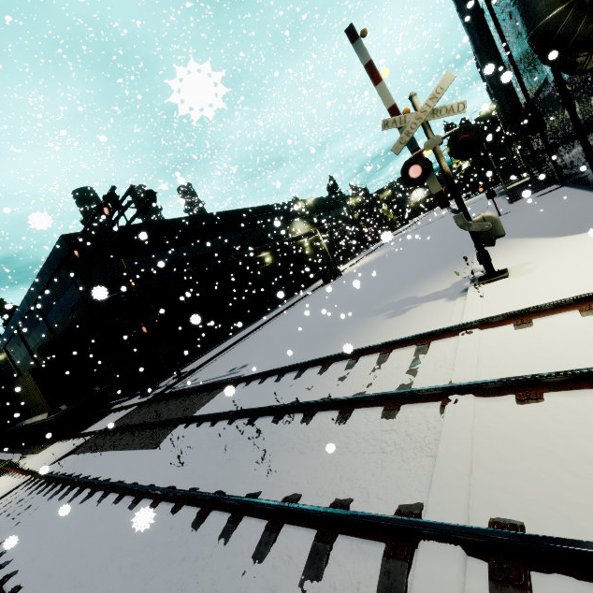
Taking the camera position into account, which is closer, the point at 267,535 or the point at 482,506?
the point at 482,506

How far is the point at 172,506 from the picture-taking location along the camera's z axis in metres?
5.00

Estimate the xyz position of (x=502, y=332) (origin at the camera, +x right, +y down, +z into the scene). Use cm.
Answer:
(352, 61, 511)

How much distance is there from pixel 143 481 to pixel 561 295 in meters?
9.11

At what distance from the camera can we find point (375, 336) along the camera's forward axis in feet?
29.1

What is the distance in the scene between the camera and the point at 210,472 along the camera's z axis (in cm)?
545

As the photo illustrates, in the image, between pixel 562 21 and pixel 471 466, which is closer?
pixel 471 466

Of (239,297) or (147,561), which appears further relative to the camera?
(239,297)

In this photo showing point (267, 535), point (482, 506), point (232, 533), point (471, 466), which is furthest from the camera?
point (232, 533)

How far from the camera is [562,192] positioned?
1517 cm

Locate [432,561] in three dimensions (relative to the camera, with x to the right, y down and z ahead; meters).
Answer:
(1.05, 2.05, 2.33)

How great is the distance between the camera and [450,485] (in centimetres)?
285

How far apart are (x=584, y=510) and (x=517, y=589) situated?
0.79 metres

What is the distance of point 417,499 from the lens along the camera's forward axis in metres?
2.97

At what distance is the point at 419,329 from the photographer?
7.73 m

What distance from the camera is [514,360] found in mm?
4231

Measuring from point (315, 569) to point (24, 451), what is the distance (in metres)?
26.1

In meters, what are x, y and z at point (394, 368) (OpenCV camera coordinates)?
(1.94, 1.44, 5.94)

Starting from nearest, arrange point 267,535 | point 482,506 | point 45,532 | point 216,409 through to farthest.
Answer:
1. point 482,506
2. point 267,535
3. point 45,532
4. point 216,409

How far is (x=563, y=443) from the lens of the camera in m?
2.75

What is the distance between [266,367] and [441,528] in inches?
371

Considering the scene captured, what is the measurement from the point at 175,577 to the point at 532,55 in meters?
21.0

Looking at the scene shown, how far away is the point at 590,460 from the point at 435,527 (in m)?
1.43
